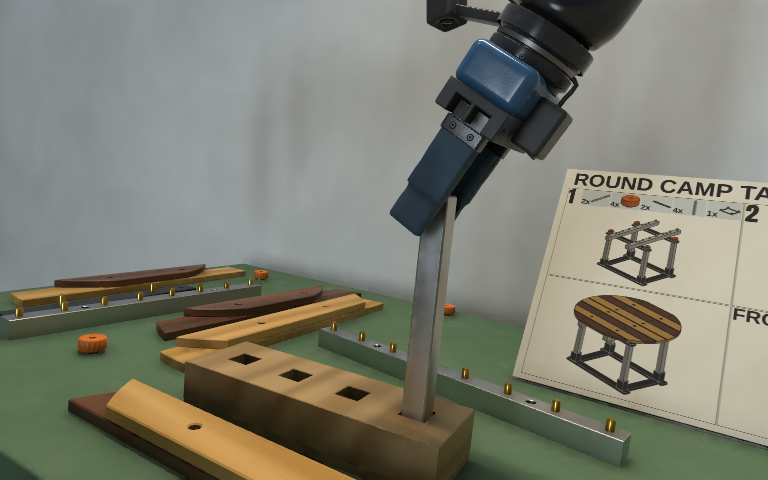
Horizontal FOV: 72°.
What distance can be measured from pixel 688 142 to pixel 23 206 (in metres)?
1.942

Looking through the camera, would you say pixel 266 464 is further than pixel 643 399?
No

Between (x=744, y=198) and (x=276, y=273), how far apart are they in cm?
85.6

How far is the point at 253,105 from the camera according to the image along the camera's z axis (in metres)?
1.225

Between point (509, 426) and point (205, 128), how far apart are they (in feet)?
3.546

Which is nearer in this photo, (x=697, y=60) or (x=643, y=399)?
(x=643, y=399)

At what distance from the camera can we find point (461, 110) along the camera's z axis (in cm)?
35.1

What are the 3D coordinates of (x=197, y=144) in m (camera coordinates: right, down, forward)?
(-0.470, -0.241, 1.328)

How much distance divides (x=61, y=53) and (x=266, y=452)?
170.0 centimetres

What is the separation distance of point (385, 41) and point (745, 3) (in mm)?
590

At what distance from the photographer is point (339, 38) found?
3.590 ft

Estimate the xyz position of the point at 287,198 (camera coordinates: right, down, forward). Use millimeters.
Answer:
(-217, -93, 1186)

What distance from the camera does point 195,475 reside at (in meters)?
0.371

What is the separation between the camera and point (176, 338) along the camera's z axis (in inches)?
26.28

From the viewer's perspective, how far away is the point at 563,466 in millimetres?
446

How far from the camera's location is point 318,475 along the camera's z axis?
13.95 inches

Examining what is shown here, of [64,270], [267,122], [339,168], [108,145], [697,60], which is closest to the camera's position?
[697,60]

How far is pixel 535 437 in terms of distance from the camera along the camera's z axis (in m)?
0.494

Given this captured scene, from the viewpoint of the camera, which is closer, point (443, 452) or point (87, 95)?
point (443, 452)

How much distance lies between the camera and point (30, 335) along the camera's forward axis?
2.049ft

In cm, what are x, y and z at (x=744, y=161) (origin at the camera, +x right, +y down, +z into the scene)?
(51.4, -11.2, 75.1)

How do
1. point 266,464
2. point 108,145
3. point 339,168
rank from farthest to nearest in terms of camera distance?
point 108,145 → point 339,168 → point 266,464

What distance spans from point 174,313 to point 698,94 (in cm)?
83.7
